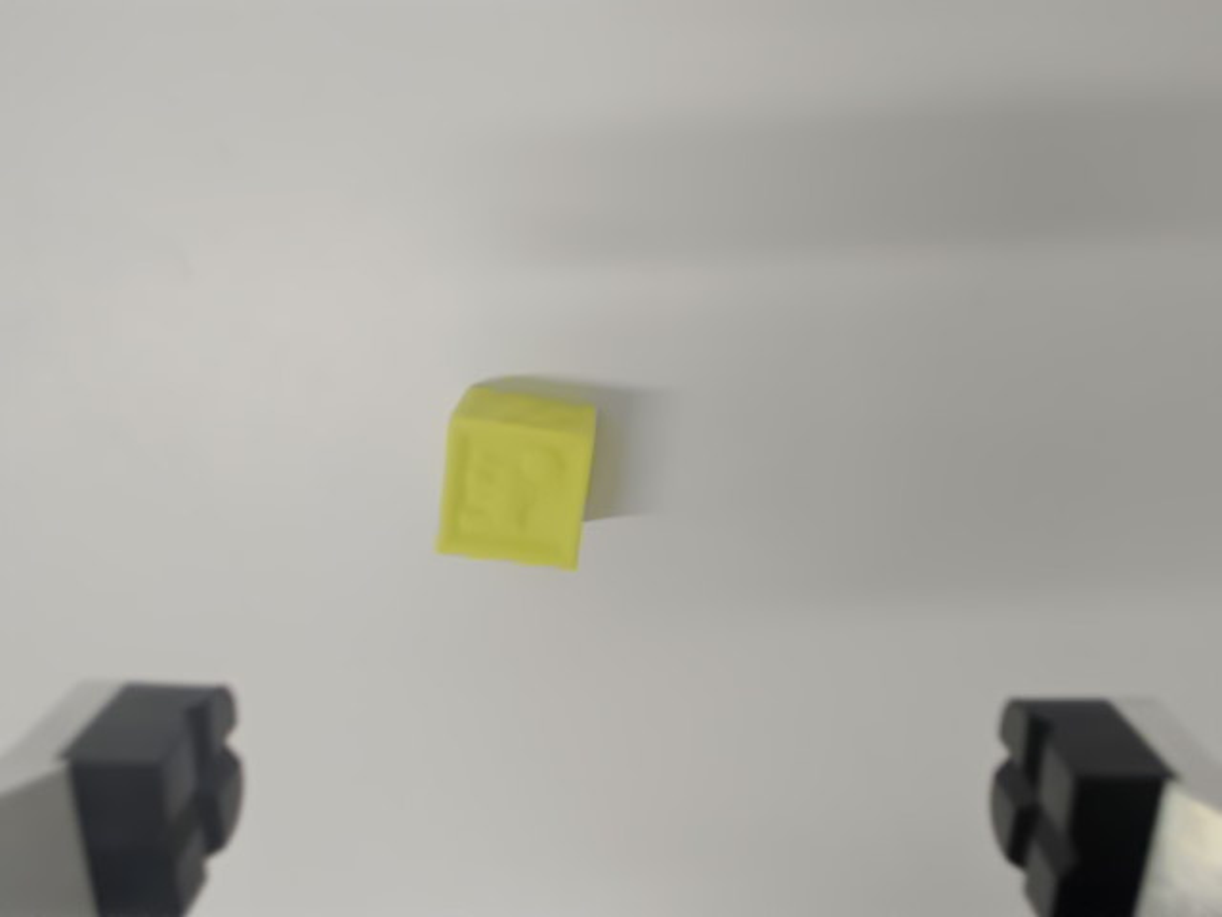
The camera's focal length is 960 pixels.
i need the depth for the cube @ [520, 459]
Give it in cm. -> 35.9
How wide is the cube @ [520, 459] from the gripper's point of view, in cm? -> 5.2
